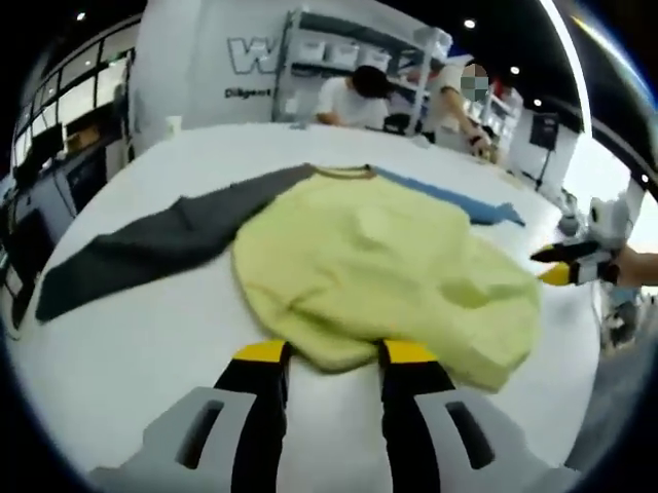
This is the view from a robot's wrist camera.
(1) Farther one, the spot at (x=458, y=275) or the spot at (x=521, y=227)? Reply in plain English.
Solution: Given the spot at (x=458, y=275) and the spot at (x=521, y=227), the farther one from the lens is the spot at (x=521, y=227).
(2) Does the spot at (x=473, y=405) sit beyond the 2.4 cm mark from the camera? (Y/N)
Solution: Y
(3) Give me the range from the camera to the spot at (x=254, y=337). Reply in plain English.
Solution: The camera is separated from the spot at (x=254, y=337) by 12.4 cm.
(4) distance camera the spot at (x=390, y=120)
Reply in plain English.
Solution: In this image, the depth of the spot at (x=390, y=120) is roughly 224.8 cm.
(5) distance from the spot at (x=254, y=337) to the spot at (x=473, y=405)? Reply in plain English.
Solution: The distance from the spot at (x=254, y=337) to the spot at (x=473, y=405) is 12.3 cm.
